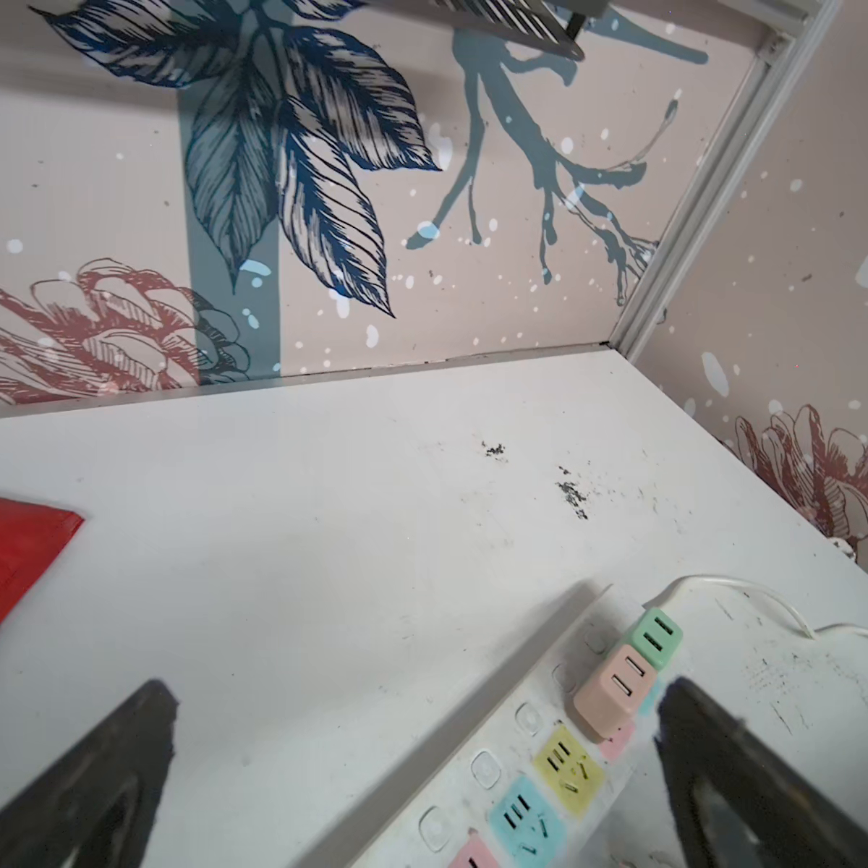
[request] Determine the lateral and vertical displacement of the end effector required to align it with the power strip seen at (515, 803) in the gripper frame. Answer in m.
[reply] 0.059 m to the right; 0.213 m down
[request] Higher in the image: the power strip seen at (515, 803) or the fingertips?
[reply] the fingertips
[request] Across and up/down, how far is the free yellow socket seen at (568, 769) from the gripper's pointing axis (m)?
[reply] 0.095 m to the right; 0.216 m down
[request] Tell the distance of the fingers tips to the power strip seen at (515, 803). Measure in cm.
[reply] 24.0 cm
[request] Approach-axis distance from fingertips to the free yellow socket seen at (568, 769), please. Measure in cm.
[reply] 11.1 cm
